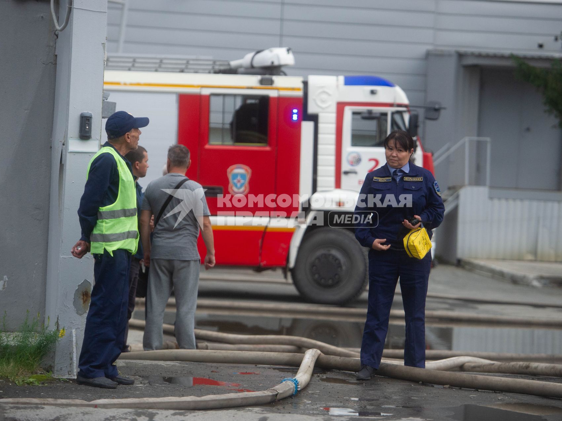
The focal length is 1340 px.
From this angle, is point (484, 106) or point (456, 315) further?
point (484, 106)

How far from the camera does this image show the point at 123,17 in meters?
25.4

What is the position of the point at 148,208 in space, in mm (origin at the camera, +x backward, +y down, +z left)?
(-11715, -14, 1164)

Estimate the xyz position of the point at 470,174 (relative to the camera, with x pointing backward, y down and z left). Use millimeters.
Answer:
(-31064, -835, -4406)

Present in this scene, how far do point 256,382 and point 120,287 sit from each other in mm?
1322

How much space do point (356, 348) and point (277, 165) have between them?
206 inches

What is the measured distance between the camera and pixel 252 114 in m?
18.5

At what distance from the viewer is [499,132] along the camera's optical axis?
3295cm

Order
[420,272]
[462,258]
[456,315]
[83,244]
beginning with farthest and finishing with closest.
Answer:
[462,258], [456,315], [420,272], [83,244]

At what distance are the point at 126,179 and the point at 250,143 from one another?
9723 millimetres

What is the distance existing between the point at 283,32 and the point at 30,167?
74.6 ft

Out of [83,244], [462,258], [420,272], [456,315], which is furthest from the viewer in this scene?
[462,258]

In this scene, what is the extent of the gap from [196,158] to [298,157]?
1406 millimetres

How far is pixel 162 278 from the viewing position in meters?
11.8

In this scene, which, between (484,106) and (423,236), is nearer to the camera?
(423,236)

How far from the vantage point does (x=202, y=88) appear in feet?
60.6

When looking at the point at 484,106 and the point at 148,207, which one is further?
the point at 484,106

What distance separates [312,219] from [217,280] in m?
5.03

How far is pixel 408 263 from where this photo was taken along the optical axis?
10.2 m

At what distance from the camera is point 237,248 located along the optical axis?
1830 cm

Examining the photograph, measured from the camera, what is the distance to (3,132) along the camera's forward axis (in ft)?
30.9

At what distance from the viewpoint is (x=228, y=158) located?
1835 cm

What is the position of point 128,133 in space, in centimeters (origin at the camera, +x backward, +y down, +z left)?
(-899, -52, 103)
